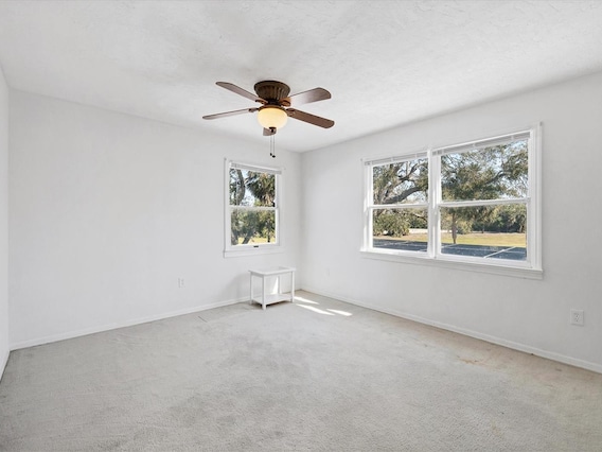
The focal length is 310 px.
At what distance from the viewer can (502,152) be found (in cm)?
313

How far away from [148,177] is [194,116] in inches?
36.7

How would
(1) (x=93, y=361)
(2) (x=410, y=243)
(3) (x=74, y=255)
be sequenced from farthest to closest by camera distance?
(2) (x=410, y=243) > (3) (x=74, y=255) > (1) (x=93, y=361)

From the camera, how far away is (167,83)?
2.87m

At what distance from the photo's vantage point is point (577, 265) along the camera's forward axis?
262cm

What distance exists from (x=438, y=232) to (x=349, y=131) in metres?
1.77

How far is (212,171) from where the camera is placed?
175 inches

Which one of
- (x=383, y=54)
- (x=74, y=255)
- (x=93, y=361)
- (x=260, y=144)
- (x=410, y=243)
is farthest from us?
(x=260, y=144)

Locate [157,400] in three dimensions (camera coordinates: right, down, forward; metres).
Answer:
(-0.98, 1.19, 2.19)

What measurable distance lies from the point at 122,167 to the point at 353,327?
10.6 ft

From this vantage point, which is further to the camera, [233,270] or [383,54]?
[233,270]

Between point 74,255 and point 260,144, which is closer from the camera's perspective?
point 74,255

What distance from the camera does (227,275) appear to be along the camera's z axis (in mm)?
4603

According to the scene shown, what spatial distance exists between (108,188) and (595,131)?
186 inches

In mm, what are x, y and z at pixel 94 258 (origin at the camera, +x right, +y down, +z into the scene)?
(-2233, 351, 3507)

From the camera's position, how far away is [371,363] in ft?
8.84

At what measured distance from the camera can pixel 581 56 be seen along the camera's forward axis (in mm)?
2278

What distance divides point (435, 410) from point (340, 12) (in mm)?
2564

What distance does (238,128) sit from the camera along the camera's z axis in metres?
4.20

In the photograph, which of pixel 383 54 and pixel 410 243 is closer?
pixel 383 54

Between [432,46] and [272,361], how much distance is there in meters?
2.78

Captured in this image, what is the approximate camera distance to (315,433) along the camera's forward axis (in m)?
1.83

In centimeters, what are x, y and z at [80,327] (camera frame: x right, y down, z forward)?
(-232, 107, 341)
